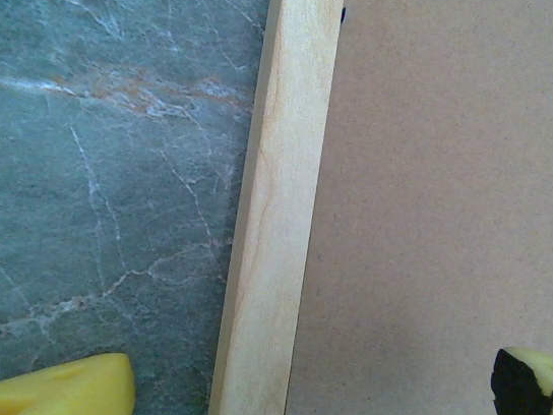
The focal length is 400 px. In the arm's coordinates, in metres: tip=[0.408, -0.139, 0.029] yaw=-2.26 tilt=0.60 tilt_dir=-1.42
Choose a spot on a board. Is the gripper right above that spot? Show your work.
Board: pixel (479, 180)
Going straight down, the gripper lands at: (296, 352)
Offset right in the image: about 0.064 m
Offset up in the image: about 0.046 m
Image right, in the arm's axes = (cos(yaw), sin(yaw)) = (cos(-2.26), sin(-2.26)) = (-0.636, -0.772)
Image up, in the arm's axes = (-sin(yaw), cos(yaw)) = (0.772, -0.636)
Move = offset right * image right + offset up * image up = 0.064 * (-0.636, -0.772) + 0.046 * (0.772, -0.636) = (-0.005, -0.079) m
Goal = tip + move = (0.408, -0.139) + (-0.005, -0.079) = (0.403, -0.218) m
Distance to move = sqrt((-0.005)^2 + (-0.079)^2) = 0.079 m
Lined up (within 0.02 m)? 0.079 >= 0.02, so no
